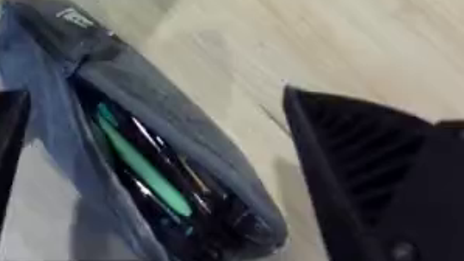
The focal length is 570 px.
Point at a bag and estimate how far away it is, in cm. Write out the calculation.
Pixel: (61, 58)
Endpoints: (2, 9), (242, 258)
Apparent size = √((242 - 2)² + (258 - 9)²) = 346 px
True size ≈ 21.8 cm
Depth = focal length × true size / apparent size = 570 × 21.8 / 346 = 35.9 cm
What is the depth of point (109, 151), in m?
0.335
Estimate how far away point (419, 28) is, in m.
0.414
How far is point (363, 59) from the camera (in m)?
0.410
